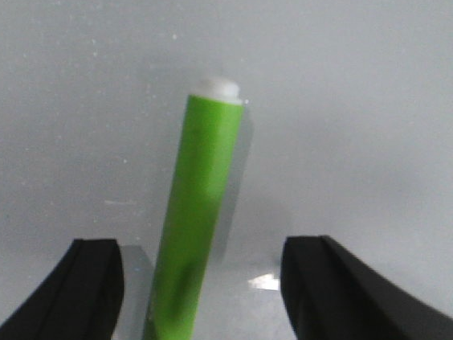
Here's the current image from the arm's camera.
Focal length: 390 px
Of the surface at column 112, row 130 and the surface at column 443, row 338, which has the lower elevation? surface at column 112, row 130
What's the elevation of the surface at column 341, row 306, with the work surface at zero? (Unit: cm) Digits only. 4.2
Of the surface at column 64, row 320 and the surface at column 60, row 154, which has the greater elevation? surface at column 64, row 320
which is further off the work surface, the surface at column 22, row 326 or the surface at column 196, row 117 surface at column 22, row 326
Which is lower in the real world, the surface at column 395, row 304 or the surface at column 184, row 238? surface at column 184, row 238
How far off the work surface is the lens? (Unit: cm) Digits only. 12.0
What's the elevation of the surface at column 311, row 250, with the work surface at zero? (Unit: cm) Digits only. 2.2
